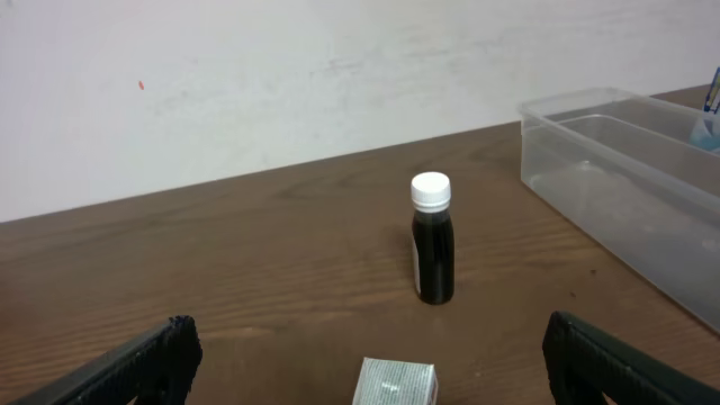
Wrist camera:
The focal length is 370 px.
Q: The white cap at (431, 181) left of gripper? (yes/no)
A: No.
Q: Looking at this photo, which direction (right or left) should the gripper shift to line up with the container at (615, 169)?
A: right
